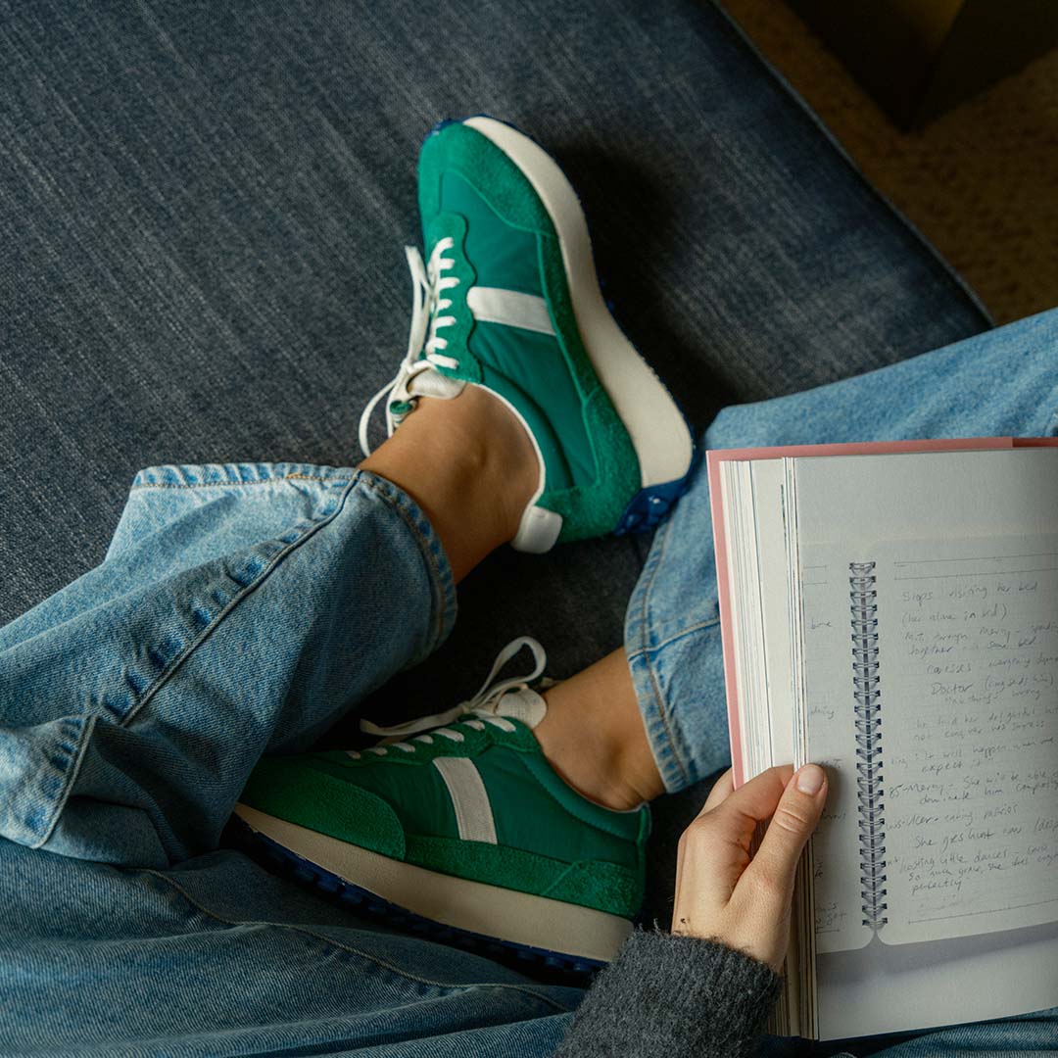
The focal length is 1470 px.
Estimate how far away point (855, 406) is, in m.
0.825
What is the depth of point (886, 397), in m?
0.821
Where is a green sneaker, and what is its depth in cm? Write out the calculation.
Position in the image: (534, 335)
Endpoints: (436, 129), (626, 529)
Size in pixels = √((626 − 436)² + (529 − 129)²) = 443 px
True size ≈ 26.0 cm
Distance from the camera = focal length × true size ÷ size in pixels = 1470 × 26.0 ÷ 443 = 86.3 cm
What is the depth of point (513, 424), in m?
0.863
